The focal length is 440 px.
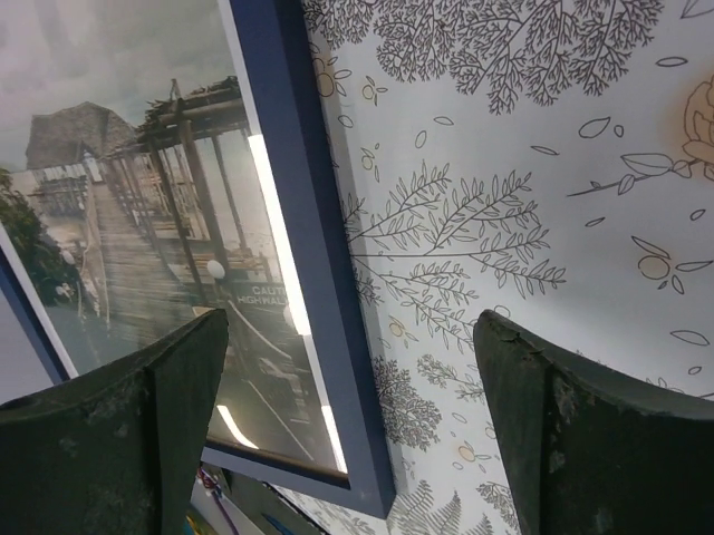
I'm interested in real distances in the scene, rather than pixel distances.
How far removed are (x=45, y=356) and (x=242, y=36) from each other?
0.377m

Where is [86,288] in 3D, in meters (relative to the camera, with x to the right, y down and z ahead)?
(-0.206, 0.014, 0.332)

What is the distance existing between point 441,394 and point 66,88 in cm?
26.5

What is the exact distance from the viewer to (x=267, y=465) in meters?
0.314

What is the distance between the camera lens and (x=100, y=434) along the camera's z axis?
0.248 ft

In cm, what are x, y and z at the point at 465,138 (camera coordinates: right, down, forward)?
(3.8, -4.5, 15.1)

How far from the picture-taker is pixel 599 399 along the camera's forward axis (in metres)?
0.075

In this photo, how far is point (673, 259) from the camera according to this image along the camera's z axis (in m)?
0.122

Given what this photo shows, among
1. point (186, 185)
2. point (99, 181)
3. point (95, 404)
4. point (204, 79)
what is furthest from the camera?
point (99, 181)

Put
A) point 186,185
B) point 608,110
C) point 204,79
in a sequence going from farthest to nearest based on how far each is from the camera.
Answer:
1. point 186,185
2. point 204,79
3. point 608,110

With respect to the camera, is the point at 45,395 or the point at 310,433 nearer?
the point at 45,395

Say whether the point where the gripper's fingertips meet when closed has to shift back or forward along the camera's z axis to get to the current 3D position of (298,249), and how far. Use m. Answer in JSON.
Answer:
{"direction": "forward", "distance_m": 0.057}

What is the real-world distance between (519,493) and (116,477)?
0.307ft

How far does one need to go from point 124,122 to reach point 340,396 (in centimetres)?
19.0

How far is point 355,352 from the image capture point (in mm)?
226

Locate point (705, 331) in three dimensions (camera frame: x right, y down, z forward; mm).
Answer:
(100, 18, 123)

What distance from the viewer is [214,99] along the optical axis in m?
0.200

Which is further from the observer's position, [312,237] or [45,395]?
[312,237]

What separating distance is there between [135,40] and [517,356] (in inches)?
8.63

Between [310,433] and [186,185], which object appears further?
[310,433]

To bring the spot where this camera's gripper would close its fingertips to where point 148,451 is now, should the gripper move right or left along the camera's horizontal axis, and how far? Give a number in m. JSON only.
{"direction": "left", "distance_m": 0.042}

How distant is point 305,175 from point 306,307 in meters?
0.069

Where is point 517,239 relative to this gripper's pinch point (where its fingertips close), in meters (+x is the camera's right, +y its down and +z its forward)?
(0.059, -0.028, 0.003)

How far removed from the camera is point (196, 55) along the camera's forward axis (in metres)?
0.195

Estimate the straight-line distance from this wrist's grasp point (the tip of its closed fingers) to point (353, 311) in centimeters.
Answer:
7.2

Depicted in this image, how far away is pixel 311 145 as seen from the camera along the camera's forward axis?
185mm

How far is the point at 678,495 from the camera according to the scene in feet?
0.195
